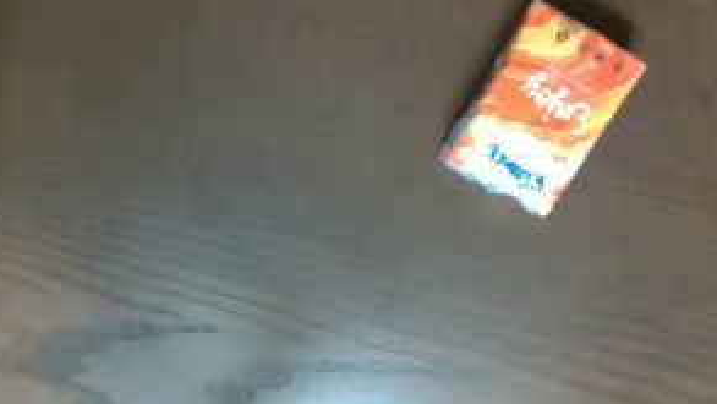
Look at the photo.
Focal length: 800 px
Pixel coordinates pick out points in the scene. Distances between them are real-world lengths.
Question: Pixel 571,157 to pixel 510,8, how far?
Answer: I get 3.0 inches.

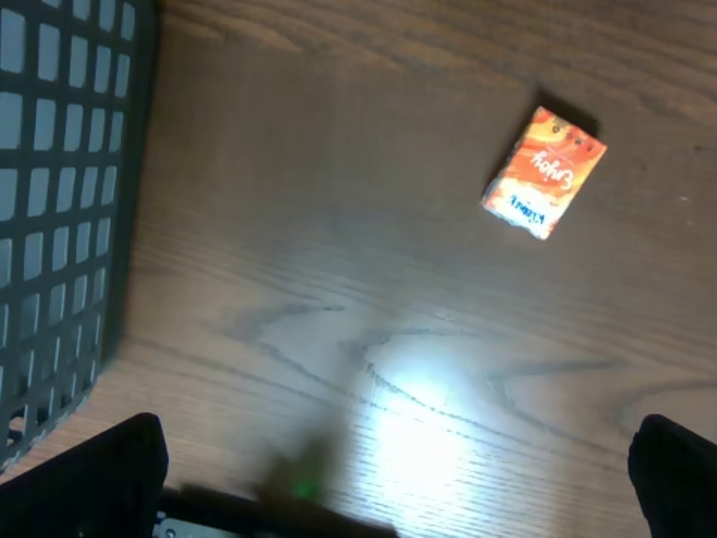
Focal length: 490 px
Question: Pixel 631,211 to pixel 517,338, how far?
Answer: I get 4.9 inches.

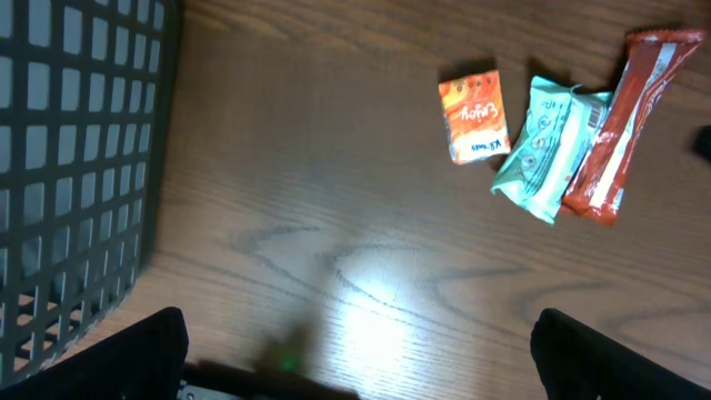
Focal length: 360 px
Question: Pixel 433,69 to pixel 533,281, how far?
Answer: I get 9.4 inches.

